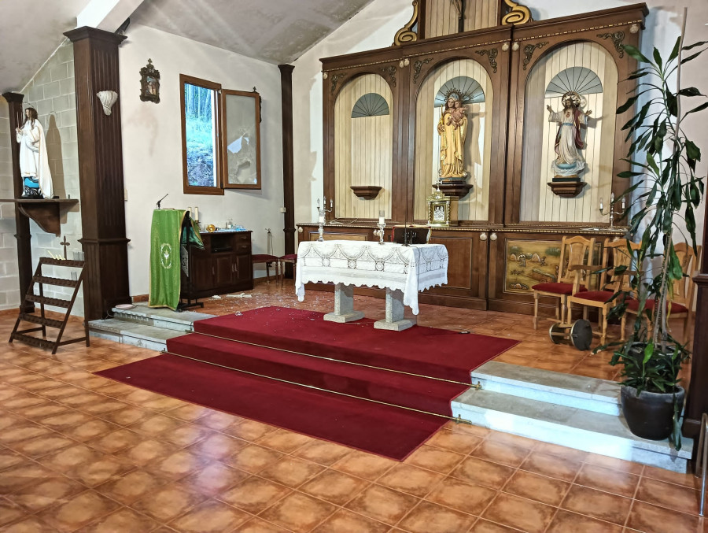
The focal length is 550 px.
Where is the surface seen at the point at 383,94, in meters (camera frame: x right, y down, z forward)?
(0.41, -2.39, 7.70)

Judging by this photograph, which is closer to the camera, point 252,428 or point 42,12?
point 252,428

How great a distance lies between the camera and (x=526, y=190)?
22.0 feet

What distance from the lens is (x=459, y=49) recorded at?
682 centimetres

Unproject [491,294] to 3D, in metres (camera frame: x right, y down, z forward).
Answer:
(1.63, 0.34, 6.56)

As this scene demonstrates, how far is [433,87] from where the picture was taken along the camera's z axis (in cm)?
727

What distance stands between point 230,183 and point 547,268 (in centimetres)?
443

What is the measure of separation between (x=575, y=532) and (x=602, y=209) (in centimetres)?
454

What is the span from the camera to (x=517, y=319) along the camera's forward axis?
19.9ft

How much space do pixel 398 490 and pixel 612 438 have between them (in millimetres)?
1327

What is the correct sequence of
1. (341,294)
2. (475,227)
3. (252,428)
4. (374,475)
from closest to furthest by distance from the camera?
(374,475)
(252,428)
(341,294)
(475,227)

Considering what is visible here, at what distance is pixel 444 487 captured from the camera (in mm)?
2857

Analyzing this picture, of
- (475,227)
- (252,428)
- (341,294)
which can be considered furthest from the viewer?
(475,227)

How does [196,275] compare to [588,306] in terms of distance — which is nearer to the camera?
[588,306]

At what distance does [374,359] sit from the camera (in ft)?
14.5

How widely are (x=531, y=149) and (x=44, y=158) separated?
18.7 feet

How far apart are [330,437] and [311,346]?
4.48 feet

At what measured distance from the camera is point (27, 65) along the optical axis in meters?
6.54

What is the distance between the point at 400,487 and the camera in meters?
2.86

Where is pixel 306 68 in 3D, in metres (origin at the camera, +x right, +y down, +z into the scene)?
(-0.73, -3.04, 8.54)

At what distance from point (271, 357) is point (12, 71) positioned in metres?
4.89

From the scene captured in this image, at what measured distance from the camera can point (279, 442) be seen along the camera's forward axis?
340cm

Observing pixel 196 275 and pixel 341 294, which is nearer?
pixel 341 294
